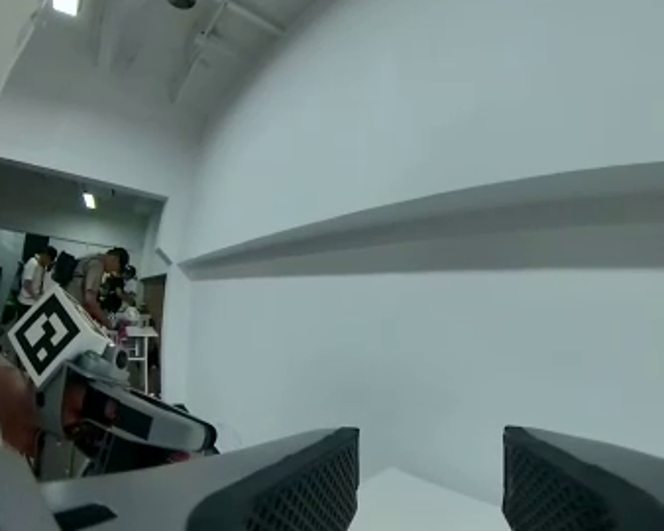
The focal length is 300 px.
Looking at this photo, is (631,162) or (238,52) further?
(238,52)

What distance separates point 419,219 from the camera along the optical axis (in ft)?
2.76

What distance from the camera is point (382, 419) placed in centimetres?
84.5

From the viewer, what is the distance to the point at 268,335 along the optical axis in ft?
5.00

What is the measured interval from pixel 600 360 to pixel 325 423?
95.8 centimetres

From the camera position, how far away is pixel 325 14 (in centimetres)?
148.2

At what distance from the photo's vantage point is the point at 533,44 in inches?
19.49

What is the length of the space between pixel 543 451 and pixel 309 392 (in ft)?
3.96

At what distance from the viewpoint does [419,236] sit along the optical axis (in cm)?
85.1

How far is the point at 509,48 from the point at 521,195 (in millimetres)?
379

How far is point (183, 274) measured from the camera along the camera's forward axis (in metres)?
3.20

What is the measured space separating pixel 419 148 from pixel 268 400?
1.33m

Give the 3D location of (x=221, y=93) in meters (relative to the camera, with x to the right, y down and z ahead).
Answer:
(-1.220, -1.747, 2.973)

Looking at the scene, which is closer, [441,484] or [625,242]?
[625,242]

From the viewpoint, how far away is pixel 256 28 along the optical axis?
205.9 centimetres

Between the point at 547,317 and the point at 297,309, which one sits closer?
the point at 547,317

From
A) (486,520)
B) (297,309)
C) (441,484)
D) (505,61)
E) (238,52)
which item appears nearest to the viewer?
(486,520)

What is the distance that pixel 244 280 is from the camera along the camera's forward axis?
6.212ft

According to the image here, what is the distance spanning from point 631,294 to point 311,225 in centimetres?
96.3

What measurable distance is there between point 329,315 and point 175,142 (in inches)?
122.60

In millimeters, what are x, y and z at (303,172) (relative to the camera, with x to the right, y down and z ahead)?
(-118, -360, 1175)

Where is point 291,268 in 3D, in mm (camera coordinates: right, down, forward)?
(-187, 13, 1428)

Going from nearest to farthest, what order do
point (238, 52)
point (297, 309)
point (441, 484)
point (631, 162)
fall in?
point (631, 162) → point (441, 484) → point (297, 309) → point (238, 52)
